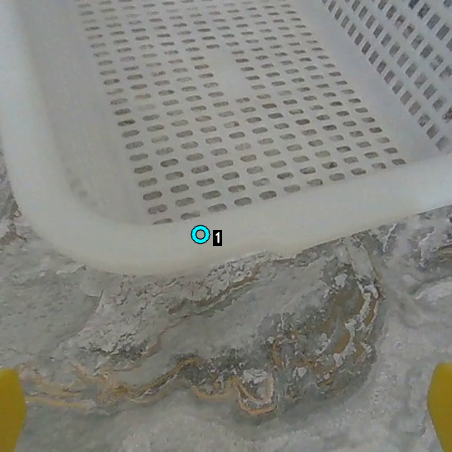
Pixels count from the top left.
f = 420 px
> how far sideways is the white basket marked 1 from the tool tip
The left-right offset of the white basket marked 1 with respect to the end effector is 7 millimetres to the left.
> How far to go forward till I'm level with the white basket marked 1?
Only counting the approach direction, the white basket marked 1 is forward of the fingertip plane by 31 millimetres.
